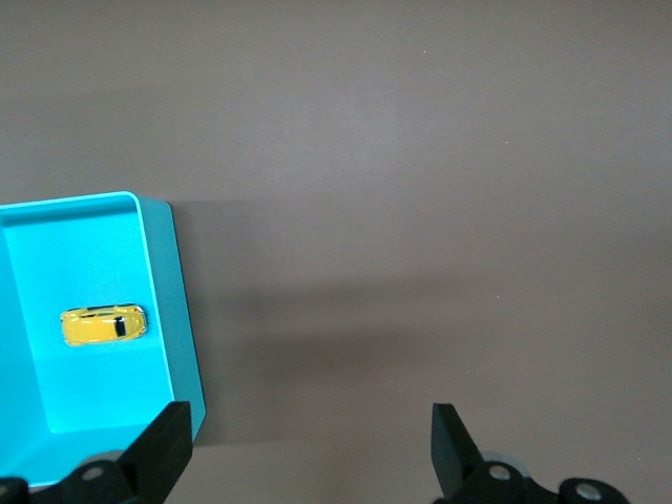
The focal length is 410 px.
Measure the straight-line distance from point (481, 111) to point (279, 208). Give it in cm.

27.7 centimetres.

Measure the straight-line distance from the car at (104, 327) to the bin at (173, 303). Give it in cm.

10.7 centimetres.

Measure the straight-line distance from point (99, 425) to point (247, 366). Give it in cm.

21.6 centimetres.

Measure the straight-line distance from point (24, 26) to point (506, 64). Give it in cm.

58.2 centimetres.

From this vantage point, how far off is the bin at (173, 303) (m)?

0.463 metres.

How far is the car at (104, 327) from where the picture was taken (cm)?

49.2 centimetres.

